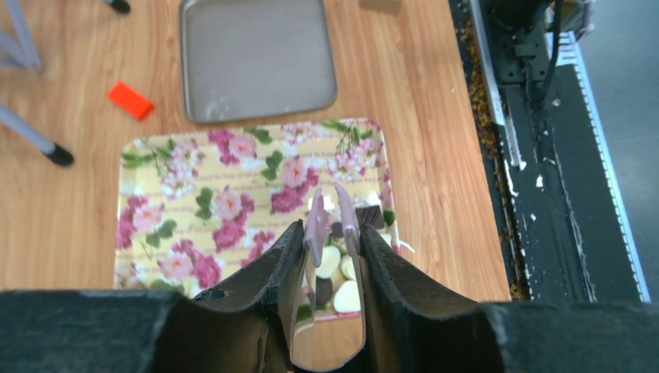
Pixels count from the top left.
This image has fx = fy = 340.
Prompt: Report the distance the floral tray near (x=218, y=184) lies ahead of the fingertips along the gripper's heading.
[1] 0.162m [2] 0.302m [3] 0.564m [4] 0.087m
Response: [1] 0.162m

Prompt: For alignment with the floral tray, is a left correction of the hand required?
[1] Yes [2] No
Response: [1] Yes

